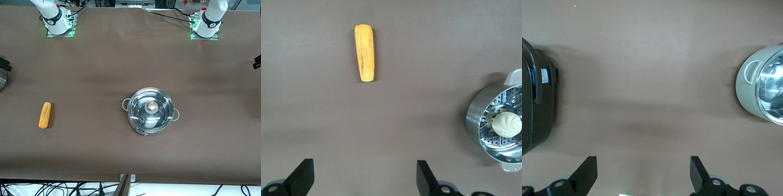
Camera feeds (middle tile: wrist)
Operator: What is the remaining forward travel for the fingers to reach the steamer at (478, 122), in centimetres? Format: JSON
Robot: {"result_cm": 31.1}
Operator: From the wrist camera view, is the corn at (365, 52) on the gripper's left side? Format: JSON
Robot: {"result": true}
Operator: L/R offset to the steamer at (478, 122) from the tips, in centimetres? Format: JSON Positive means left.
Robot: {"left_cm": -29.1}
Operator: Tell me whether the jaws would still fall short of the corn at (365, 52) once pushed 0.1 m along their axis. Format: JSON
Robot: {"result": true}
